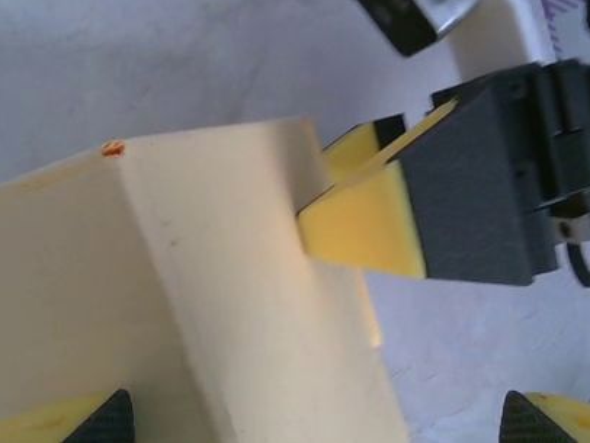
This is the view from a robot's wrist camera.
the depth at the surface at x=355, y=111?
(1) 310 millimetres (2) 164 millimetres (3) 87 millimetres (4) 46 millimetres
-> (1) 310 millimetres
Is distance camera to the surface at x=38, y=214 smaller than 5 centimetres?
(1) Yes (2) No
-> (2) No
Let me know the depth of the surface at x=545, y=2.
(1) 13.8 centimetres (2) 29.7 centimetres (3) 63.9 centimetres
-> (3) 63.9 centimetres
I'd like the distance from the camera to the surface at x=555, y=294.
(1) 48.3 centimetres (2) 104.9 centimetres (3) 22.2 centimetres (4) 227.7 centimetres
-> (1) 48.3 centimetres
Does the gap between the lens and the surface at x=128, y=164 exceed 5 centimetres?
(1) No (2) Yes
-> (2) Yes
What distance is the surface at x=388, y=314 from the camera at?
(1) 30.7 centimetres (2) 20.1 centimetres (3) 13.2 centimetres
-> (1) 30.7 centimetres
